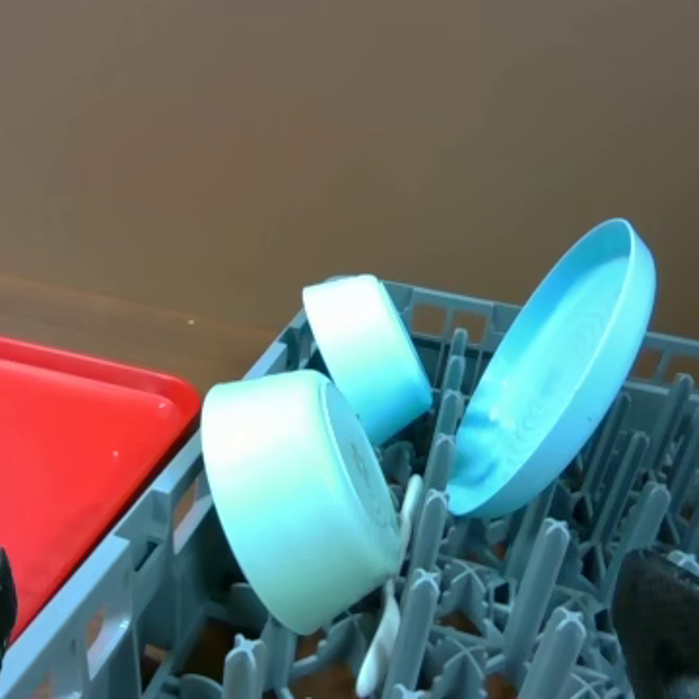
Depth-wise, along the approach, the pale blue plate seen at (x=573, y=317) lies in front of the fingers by 29 cm.
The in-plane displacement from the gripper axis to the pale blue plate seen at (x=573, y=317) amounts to 16 cm right and 7 cm down.
